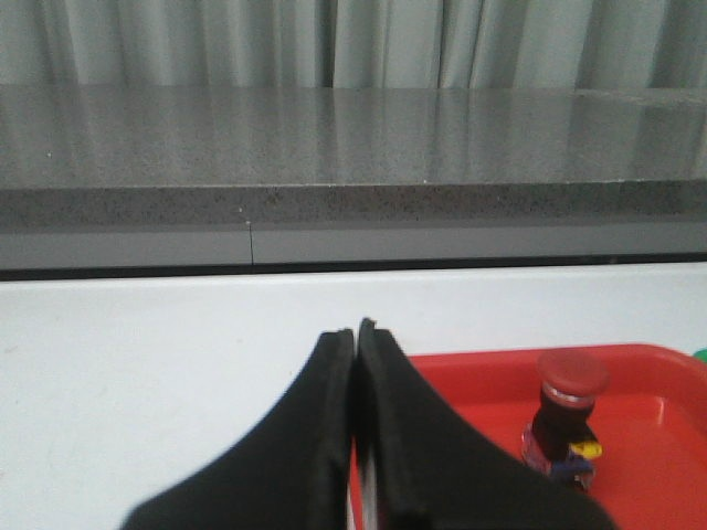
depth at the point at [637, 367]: 0.402 m
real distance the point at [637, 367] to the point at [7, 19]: 1.111 m
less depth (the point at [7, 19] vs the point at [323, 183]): the point at [323, 183]
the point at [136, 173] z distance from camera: 0.551 m
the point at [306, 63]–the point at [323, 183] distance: 0.558 m
